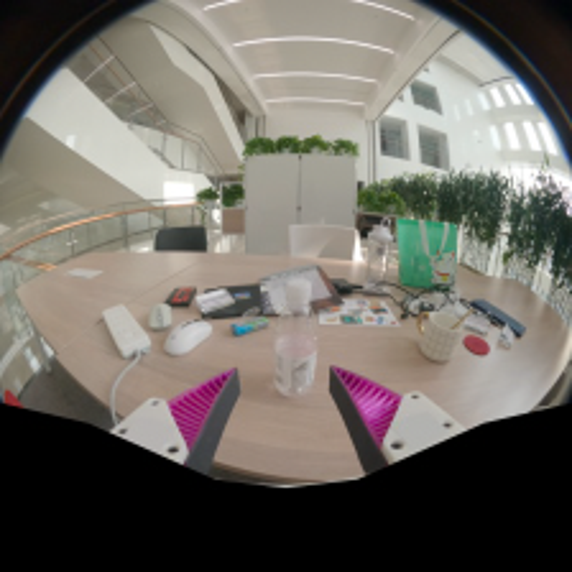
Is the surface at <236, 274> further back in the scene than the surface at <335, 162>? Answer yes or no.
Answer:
no
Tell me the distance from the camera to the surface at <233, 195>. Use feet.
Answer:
9.6 feet
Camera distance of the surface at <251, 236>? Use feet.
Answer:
9.8 feet
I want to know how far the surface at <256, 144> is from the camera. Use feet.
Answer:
8.3 feet
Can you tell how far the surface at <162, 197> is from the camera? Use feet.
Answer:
10.9 feet
